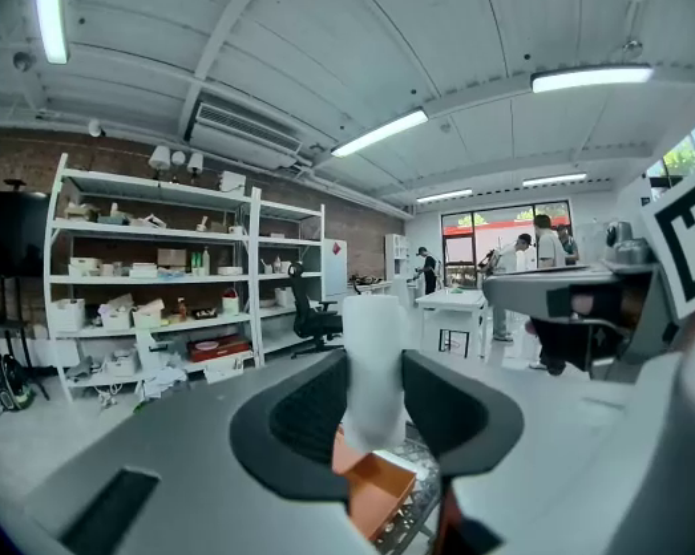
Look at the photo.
Tell me the distance between the camera and the spot at [271, 339].
About 2.59 m.
Distance of the spot at [315, 254] from the lens?
About 2.90 m.
Please report the distance between the lens and the spot at [411, 292].
About 4.85 m.
How far does the camera sit from the spot at [213, 112]?
About 1.48 m.
Identify the one closer to the camera: the spot at [290, 352] or the spot at [483, 186].
The spot at [290, 352].
From the camera, how far is the spot at [259, 225]?
About 2.76 m.
